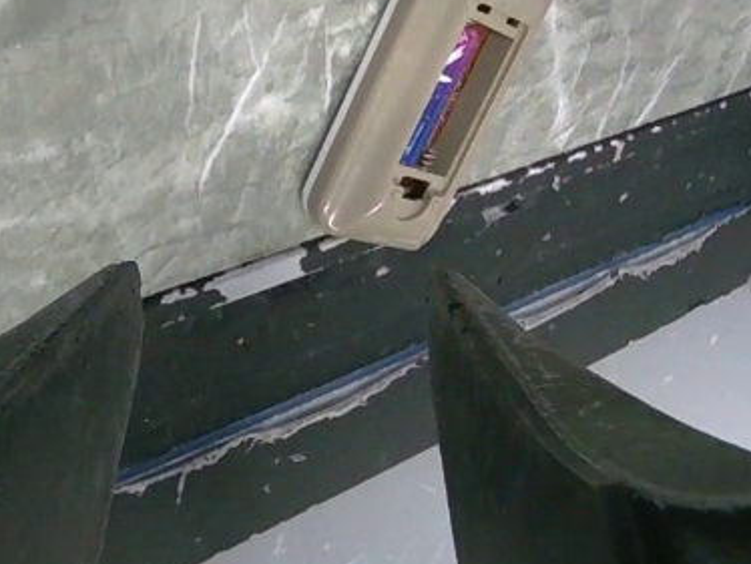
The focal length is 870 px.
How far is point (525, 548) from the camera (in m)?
0.08
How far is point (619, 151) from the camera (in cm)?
33.6
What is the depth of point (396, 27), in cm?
23.3
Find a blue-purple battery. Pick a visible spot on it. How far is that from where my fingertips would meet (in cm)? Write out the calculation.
Where the fingertips would meet: pixel (281, 284), depth ≈ 14.9 cm
Blue-purple battery: pixel (416, 157), depth ≈ 25.1 cm
Ahead = object depth - fingertip depth = 25.1 - 14.9 = 10.2 cm
Right of the fingertips ≈ 3.5 cm
Down from the fingertips ≈ -2.5 cm
Total distance = √(ahead² + right² + down²) = √(10.2² + 3.5² + (-2.5)²) = 11.1 cm
